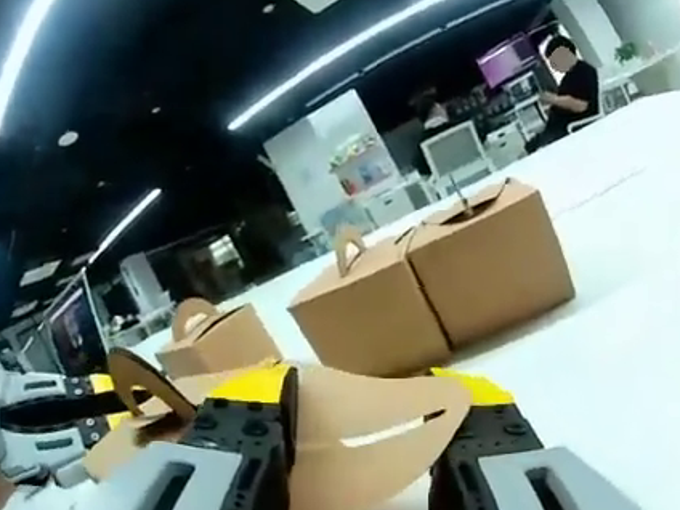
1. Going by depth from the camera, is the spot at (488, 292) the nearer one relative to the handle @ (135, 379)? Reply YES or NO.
NO
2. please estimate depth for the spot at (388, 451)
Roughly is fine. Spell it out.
eight centimetres
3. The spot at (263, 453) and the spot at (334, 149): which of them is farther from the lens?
the spot at (334, 149)
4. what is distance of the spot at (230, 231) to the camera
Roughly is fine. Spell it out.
four hundred ninety-one centimetres
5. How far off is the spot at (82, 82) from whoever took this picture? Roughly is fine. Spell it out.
one hundred seventy-eight centimetres
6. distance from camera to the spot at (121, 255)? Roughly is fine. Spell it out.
four hundred eighty-one centimetres
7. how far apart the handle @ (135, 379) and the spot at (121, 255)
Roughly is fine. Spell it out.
five hundred eighty-nine centimetres
